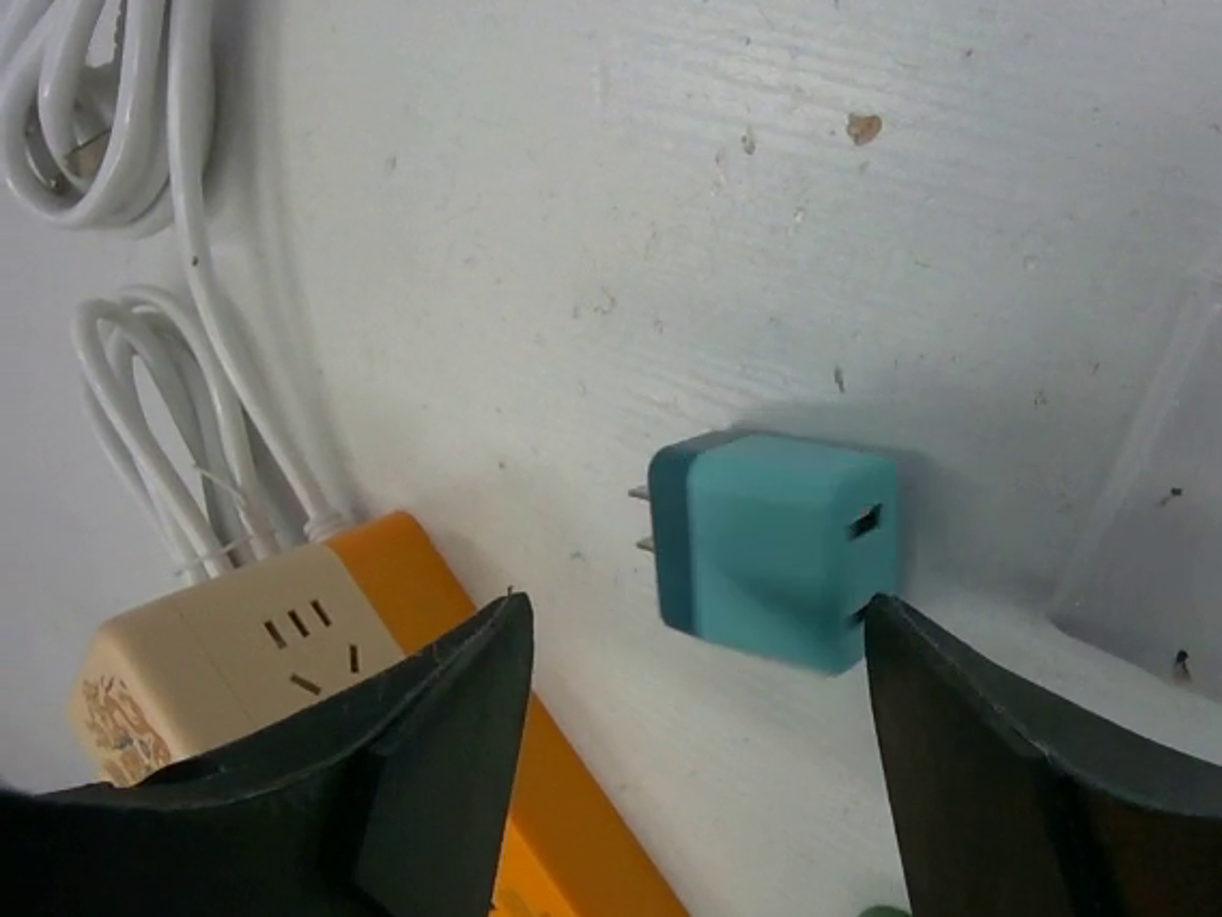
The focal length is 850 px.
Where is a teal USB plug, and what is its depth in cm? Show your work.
Position in the image: (777, 528)
Edges: (653, 524), (898, 573)
Span in pixels = √((898 − 653)² + (573 − 524)²) = 250 px
True span ≈ 5.0 cm
Depth = focal length × true span / span in pixels = 850 × 5.0 / 250 = 17.0 cm
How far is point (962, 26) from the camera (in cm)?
14.2
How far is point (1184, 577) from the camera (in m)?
0.15
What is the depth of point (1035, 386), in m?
0.15
